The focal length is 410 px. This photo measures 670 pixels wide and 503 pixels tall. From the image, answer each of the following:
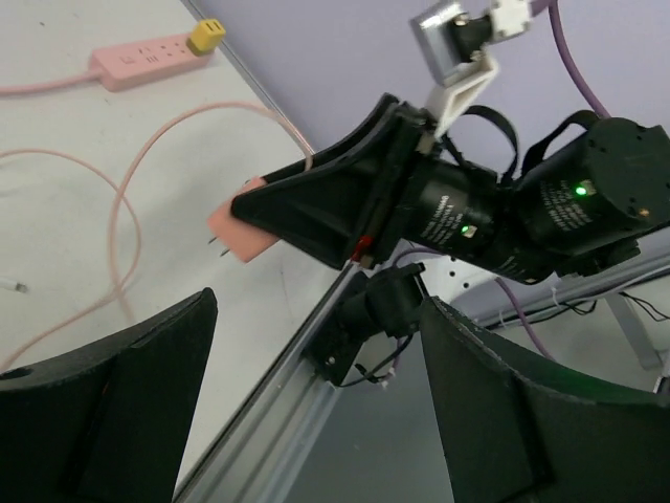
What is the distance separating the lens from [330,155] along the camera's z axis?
0.268 metres

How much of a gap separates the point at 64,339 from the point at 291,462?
26.6cm

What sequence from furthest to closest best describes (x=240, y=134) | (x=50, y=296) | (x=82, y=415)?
(x=240, y=134)
(x=50, y=296)
(x=82, y=415)

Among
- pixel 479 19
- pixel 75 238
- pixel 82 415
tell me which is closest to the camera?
pixel 82 415

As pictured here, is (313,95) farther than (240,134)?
Yes

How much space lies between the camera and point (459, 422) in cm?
10.3

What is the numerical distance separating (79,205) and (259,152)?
0.294 m

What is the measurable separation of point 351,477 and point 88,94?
559 mm

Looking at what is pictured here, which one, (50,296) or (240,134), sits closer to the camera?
(50,296)

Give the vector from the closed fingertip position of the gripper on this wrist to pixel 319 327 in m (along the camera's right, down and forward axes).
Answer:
(-0.013, 0.083, 0.415)

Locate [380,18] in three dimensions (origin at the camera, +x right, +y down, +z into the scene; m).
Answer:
(0.076, -0.380, 0.656)

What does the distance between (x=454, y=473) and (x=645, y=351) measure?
2.662ft

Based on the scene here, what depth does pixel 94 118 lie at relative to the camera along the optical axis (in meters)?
0.476

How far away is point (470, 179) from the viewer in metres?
0.245

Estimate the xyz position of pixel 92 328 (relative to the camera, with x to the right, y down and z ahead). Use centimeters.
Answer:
(-22.5, 6.9, 37.9)

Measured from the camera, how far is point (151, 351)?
9.8 cm

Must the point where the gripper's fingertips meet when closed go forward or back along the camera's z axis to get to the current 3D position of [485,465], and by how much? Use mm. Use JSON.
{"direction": "back", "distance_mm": 65}

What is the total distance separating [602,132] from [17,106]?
51.9 cm

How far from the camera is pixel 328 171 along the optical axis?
23.0cm

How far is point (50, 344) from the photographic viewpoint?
0.352 metres

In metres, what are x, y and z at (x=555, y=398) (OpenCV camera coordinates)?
(0.032, 0.021, 0.059)

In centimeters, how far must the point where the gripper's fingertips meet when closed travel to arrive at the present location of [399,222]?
10.3

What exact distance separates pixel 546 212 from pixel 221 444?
14.61 inches

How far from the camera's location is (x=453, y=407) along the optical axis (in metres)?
0.107

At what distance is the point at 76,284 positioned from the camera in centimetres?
38.6

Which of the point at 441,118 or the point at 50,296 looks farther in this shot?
the point at 50,296

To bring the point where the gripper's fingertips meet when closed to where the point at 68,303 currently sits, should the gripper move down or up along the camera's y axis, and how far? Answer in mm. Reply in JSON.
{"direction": "down", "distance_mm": 28}
